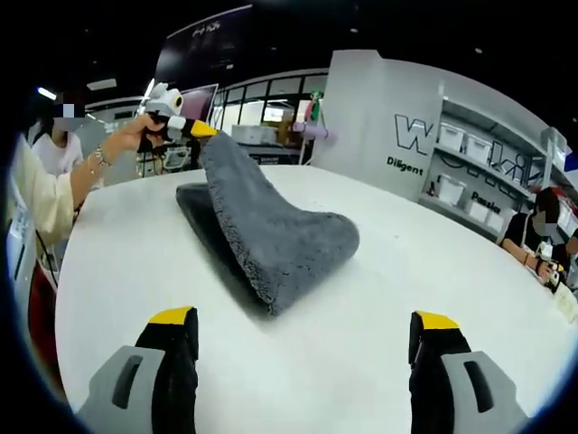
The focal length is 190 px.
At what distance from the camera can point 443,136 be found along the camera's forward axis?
1.35m

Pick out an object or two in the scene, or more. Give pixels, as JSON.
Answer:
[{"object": "grey towel", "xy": [271, 226]}]

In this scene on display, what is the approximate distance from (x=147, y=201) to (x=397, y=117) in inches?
108.34

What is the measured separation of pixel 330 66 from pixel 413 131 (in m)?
1.55

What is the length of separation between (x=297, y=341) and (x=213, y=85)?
918 mm

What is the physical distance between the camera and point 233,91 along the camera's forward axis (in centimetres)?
429.8

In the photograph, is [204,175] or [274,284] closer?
[274,284]

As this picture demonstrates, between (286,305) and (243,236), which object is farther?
(243,236)

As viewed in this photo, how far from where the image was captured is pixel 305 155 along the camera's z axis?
8.826 feet

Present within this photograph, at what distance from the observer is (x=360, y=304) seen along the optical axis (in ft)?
0.67

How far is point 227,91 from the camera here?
4.47 m

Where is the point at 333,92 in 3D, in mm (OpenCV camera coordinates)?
(495, -1936, 2273)

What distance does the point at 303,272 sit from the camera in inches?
7.81

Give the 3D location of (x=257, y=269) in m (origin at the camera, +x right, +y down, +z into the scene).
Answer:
(-0.041, 0.043, 0.179)

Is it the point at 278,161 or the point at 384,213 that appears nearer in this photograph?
the point at 384,213

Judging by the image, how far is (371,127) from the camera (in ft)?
7.34

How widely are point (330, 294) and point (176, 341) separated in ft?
0.59

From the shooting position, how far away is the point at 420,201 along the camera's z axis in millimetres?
2092
